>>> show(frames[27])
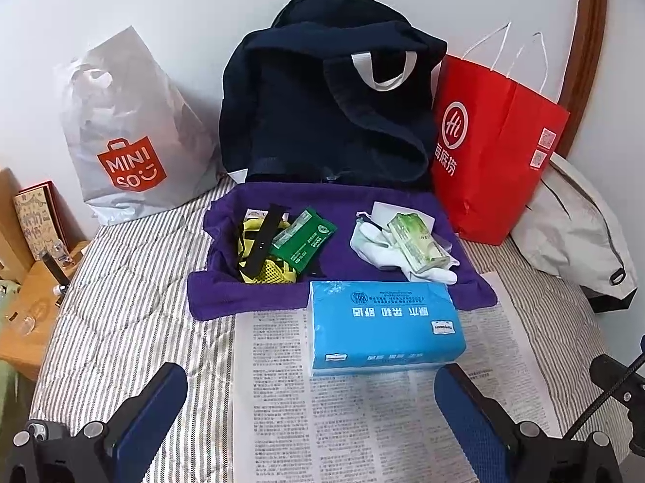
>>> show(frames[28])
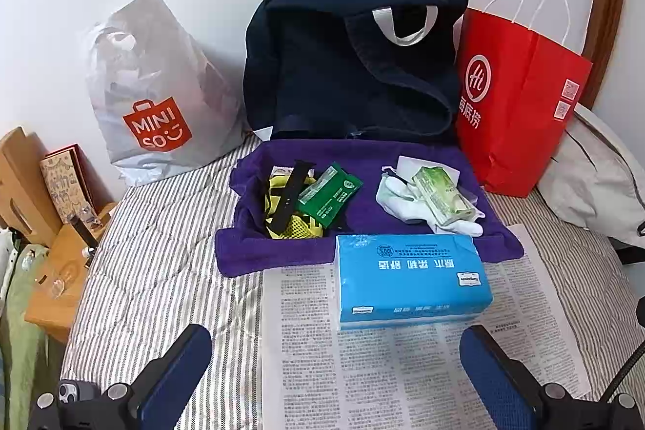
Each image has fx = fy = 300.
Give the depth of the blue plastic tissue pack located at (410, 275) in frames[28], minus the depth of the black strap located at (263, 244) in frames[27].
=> -0.08 m
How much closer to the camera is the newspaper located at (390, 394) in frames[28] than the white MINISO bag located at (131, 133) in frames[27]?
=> 0.04 m
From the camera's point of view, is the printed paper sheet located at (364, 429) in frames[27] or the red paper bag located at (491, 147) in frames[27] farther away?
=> The red paper bag
